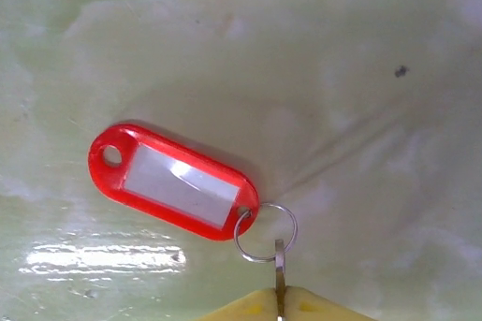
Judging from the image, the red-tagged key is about 0.050 meters long.
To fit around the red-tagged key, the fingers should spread 0.022 meters.
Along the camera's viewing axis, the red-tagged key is 0.103 meters out.
